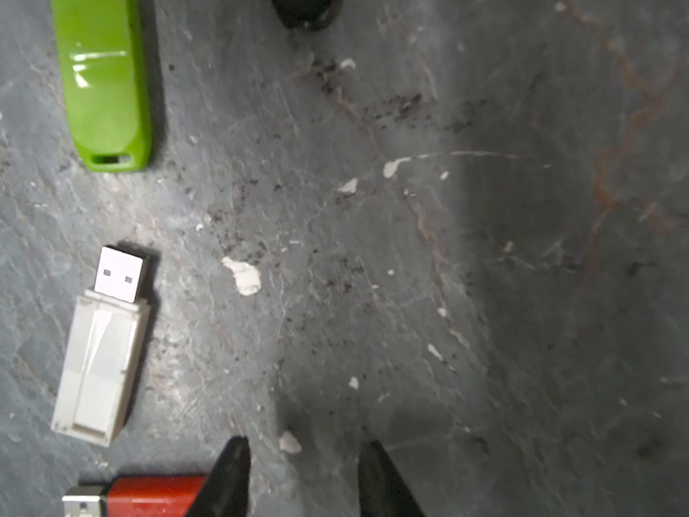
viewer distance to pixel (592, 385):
12 centimetres.
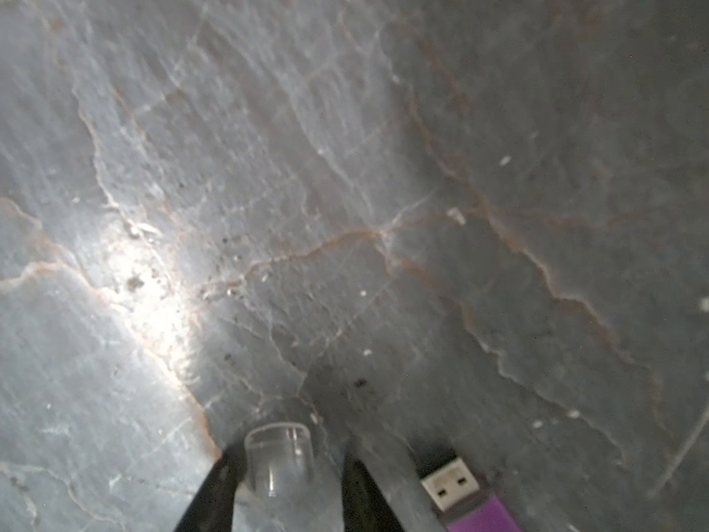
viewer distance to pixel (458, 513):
10 centimetres.
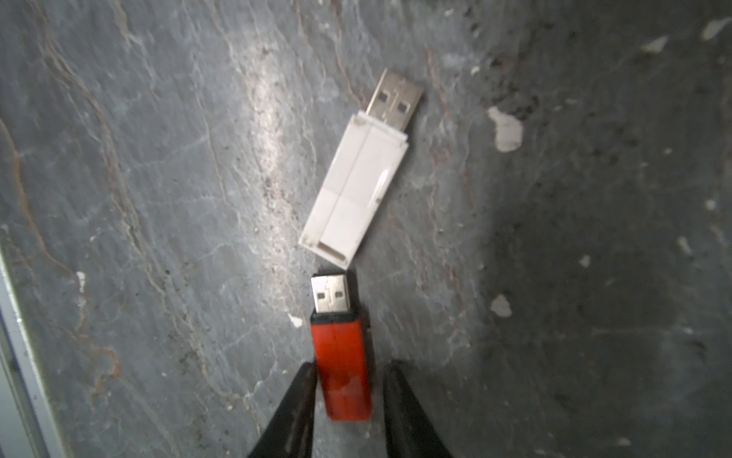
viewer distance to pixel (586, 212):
8 centimetres.
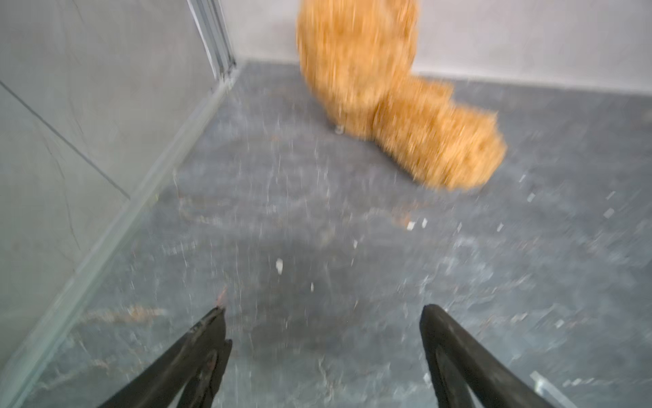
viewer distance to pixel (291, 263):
20 centimetres.
